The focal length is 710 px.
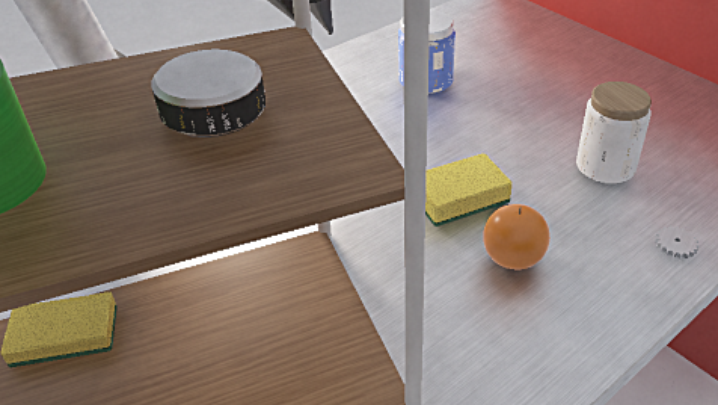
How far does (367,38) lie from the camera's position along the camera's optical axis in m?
1.296

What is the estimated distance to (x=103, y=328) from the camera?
2.500ft

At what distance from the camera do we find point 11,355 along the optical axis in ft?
2.459

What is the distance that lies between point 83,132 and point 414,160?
0.271m

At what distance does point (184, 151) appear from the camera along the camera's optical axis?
1.854 feet

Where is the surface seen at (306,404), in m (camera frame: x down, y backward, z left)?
(0.197, -0.705, 0.049)

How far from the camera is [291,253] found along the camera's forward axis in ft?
2.847

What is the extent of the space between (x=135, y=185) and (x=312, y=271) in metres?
0.338

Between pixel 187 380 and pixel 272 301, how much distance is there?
125mm

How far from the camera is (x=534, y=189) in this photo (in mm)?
955

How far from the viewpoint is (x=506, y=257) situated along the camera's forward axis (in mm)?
808

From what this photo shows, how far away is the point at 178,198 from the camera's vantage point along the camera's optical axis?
522 mm

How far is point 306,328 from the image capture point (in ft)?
2.552

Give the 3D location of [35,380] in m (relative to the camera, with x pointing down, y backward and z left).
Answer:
(0.177, -0.748, 0.319)

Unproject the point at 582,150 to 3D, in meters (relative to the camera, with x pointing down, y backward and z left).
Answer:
(-0.071, -0.954, -0.308)
